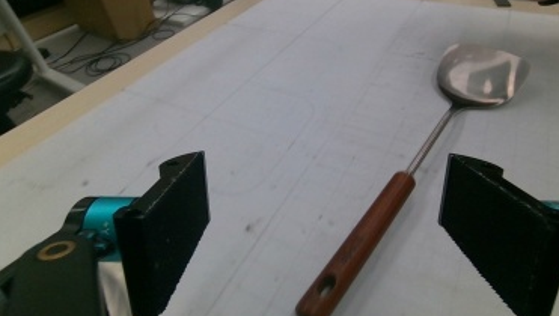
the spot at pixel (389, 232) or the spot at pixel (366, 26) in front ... the spot at pixel (389, 232)
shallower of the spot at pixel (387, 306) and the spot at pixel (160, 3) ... the spot at pixel (387, 306)
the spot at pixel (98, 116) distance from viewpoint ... 0.36m
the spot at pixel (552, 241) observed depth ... 0.06m
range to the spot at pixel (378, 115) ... 0.32m
